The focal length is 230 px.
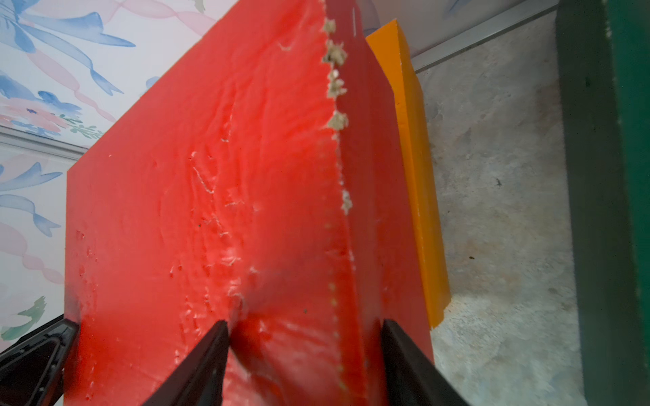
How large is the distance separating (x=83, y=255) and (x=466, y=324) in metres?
0.387

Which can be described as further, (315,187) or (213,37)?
(213,37)

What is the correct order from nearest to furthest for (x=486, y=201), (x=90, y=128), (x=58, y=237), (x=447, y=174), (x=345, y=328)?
1. (x=345, y=328)
2. (x=486, y=201)
3. (x=447, y=174)
4. (x=90, y=128)
5. (x=58, y=237)

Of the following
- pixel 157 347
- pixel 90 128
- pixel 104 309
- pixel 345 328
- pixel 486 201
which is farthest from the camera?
pixel 90 128

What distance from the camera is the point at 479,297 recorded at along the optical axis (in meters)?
0.235

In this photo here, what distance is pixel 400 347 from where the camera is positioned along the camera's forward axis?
7.5 cm

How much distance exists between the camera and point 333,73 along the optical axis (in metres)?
0.074

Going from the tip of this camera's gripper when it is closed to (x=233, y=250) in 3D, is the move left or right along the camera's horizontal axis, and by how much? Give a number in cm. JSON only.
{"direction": "left", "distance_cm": 3.4}

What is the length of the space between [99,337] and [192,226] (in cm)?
16.4

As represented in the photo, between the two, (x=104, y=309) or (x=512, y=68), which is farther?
(x=512, y=68)

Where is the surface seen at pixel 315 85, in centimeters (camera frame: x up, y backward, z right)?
(3.7, -7.7, 0.2)

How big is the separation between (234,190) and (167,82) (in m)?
0.089

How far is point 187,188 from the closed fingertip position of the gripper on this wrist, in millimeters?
90

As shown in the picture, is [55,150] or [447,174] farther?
[55,150]

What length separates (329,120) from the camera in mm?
73

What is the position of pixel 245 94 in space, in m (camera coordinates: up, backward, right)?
(0.042, -0.095, -0.027)

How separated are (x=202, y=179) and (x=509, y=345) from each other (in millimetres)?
297

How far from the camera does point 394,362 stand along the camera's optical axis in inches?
3.02

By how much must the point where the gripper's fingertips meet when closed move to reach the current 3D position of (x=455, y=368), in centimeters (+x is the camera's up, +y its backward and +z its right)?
(-11.1, -14.3, 15.1)

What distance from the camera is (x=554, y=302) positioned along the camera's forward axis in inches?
8.00

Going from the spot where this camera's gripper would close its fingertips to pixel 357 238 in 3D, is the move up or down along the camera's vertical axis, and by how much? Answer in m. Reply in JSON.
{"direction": "up", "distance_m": 0.040}

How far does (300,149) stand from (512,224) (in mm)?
257

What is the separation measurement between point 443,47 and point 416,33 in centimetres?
3.9

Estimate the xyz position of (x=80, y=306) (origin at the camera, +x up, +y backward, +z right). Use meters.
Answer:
(-0.091, -0.215, -0.217)

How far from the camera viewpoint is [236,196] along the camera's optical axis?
3.82 inches

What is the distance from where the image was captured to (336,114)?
0.239ft

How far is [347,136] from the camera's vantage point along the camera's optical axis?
0.075 metres
